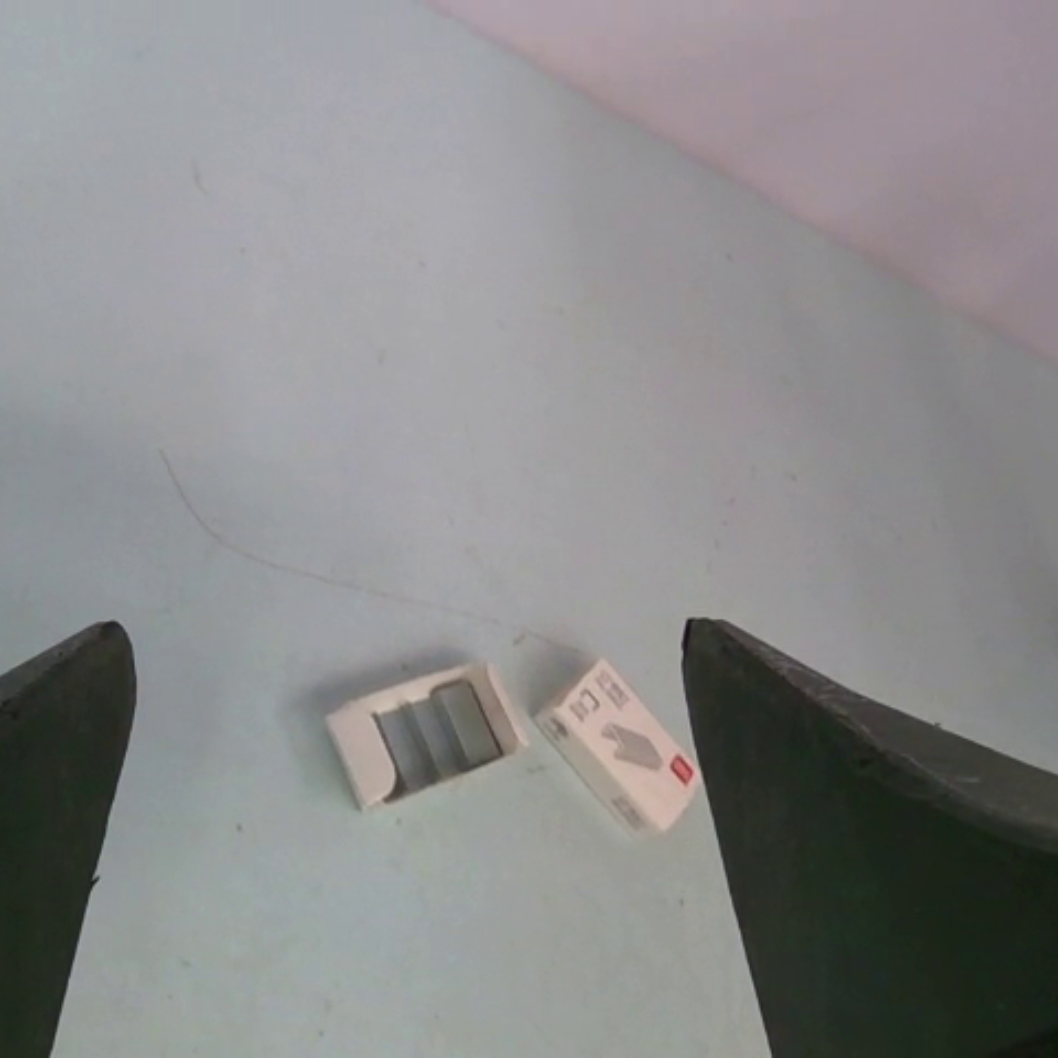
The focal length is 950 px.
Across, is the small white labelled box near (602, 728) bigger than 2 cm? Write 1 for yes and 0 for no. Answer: 1
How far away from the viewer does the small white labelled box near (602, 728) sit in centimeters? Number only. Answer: 31.4
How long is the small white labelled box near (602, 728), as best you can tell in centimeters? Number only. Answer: 5.4
